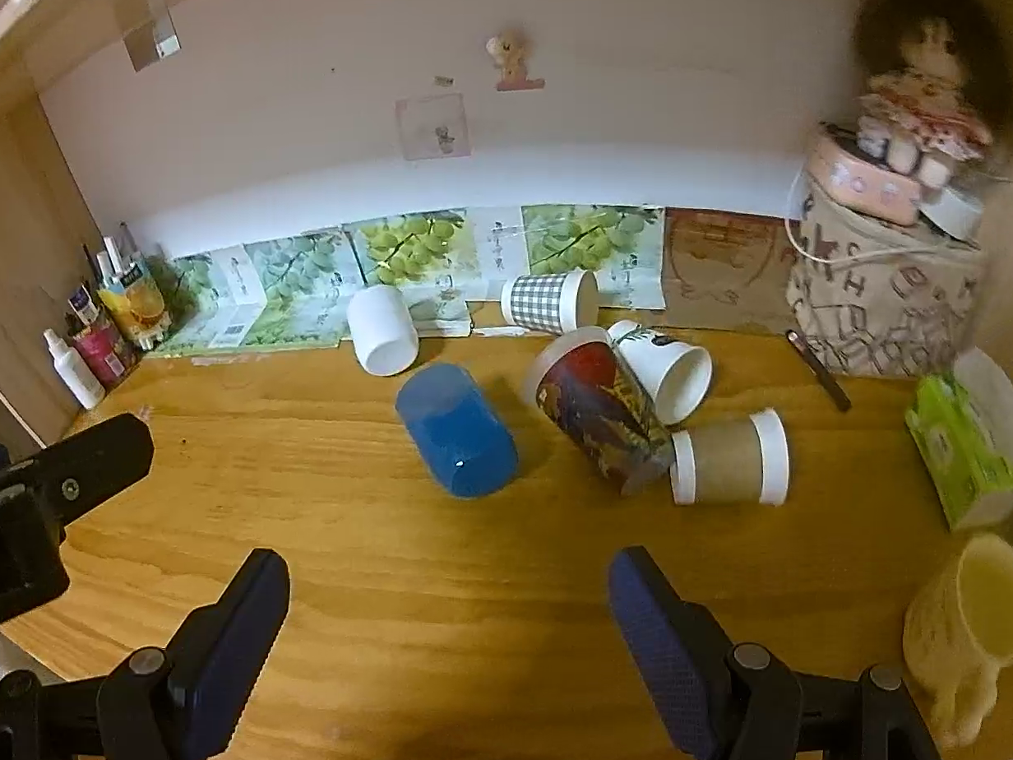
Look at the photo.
**In the OpenGL convention, where the camera looks down the negative z axis, which object has the more negative z value, the plain white cup at (381, 331) or the brown cup at (730, 458)?**
the plain white cup

**Which direction, left or right in the image, do you nudge the patterned cup at (596, 409) to move it farther from the plain white cup at (381, 331)?**
right

**If you ran a tape measure from the lens to each object, which of the brown cup at (730, 458) or the checked cup at (545, 299) would give the smaller reading?**
the brown cup

**If the patterned cup at (596, 409) drifted to the right in the image, would it gain clearance from the plain white cup at (381, 331)?**
yes

**Which half of the photo, left or right, would you crop off to keep the brown cup at (730, 458)?**
left

